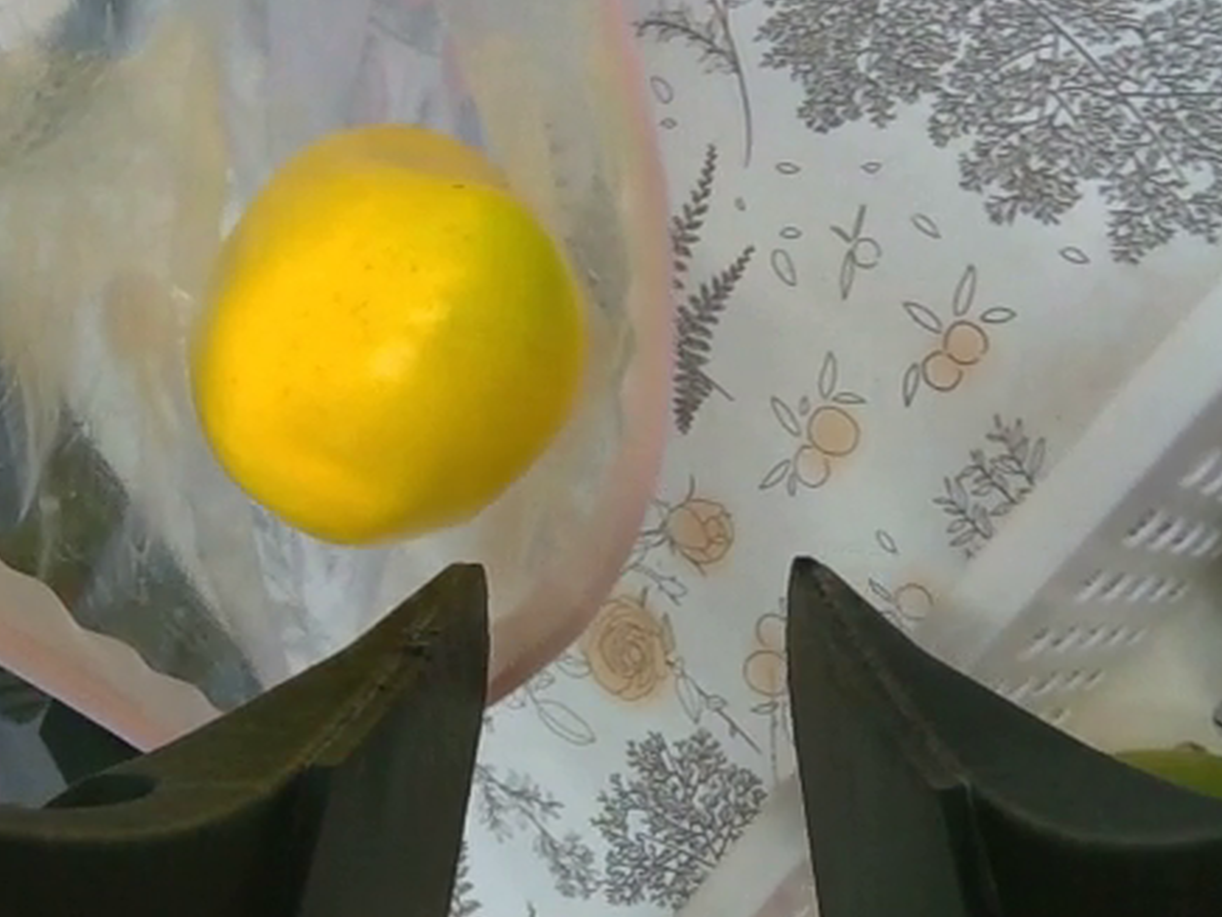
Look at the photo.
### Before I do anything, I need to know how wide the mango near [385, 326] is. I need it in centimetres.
4.9

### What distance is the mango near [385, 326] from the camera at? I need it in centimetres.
12.7

